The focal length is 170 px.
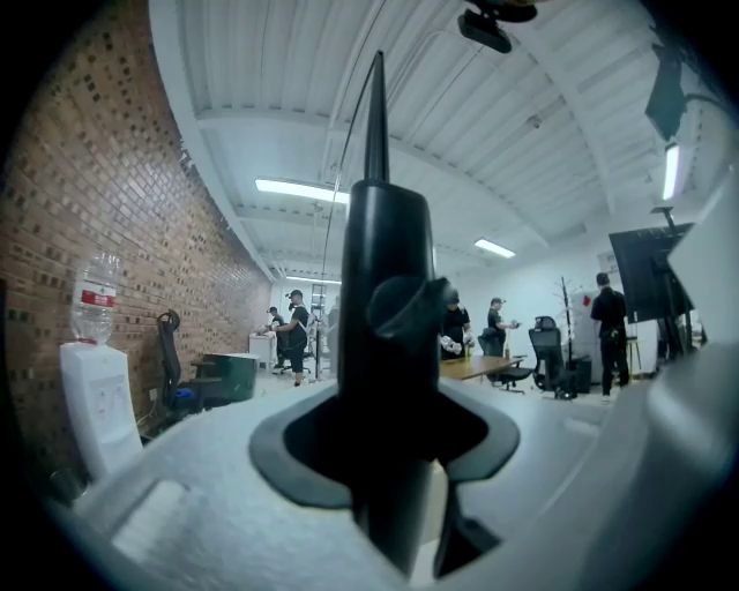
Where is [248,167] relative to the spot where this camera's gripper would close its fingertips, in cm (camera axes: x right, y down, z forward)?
(-136.8, -142.3, 128.3)

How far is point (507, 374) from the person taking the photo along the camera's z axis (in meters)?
1.597

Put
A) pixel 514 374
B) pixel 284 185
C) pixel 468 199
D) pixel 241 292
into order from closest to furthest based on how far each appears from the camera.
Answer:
pixel 284 185
pixel 514 374
pixel 468 199
pixel 241 292

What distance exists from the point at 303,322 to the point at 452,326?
178.8 cm

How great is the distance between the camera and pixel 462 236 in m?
2.818

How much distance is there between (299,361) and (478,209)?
3.242 metres

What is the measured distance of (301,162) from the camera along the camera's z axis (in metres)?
1.444

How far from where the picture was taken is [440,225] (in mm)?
2601

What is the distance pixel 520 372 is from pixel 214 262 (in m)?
3.821

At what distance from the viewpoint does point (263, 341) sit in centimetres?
314.8

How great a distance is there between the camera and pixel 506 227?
2.389 metres

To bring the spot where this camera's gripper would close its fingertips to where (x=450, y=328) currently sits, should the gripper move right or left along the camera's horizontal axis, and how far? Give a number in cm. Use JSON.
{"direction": "right", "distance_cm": 77.0}

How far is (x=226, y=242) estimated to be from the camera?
1.820 metres

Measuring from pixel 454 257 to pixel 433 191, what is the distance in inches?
74.29

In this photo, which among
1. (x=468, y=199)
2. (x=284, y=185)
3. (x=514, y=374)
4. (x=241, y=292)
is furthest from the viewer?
(x=241, y=292)

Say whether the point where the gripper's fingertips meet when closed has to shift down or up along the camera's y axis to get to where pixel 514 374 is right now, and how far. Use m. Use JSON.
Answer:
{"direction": "down", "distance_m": 0.871}

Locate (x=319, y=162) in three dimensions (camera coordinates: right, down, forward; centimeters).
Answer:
(-55.5, -133.3, 146.5)

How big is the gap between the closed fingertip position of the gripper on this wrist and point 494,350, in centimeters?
248.4

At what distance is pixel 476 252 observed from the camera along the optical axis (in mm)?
3375

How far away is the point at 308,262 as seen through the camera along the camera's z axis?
3652mm

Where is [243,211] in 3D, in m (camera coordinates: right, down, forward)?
(-1.890, -1.186, 2.018)

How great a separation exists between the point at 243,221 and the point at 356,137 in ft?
7.464

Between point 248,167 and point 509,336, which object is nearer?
point 248,167

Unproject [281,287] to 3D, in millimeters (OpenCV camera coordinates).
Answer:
(-2249, -141, 3903)

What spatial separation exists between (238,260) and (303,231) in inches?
45.94

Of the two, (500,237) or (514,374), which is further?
(500,237)

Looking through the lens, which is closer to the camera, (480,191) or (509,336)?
(480,191)
